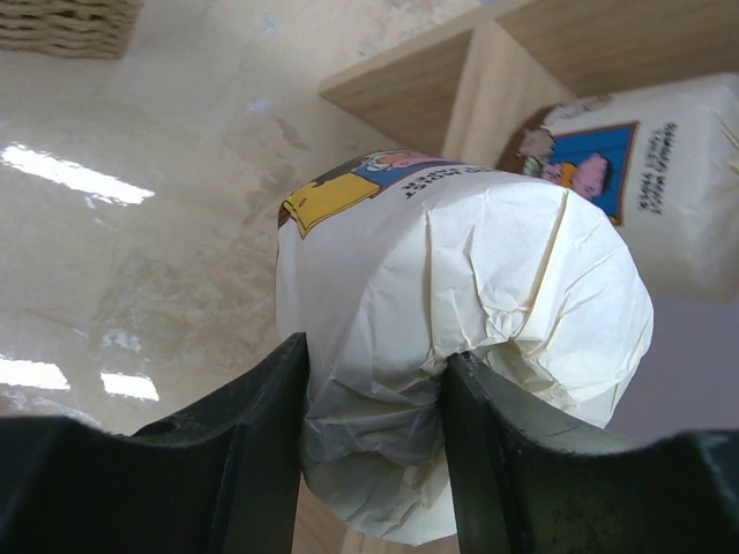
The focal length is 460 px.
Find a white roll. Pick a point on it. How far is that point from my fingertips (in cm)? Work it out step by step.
Where the fingertips would meet: pixel (374, 338), depth ≈ 14.9 cm
White roll: pixel (419, 259), depth ≈ 10.4 cm
Forward = object depth - fingertip depth = 10.4 - 14.9 = -4.5 cm
Right of the fingertips ≈ 1.1 cm
Down from the fingertips ≈ -2.4 cm
Total distance = √(forward² + right² + down²) = √((-4.5)² + 1.1² + (-2.4)²) = 5.2 cm
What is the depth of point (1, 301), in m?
0.313
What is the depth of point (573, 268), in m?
0.116
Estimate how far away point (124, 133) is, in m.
0.344
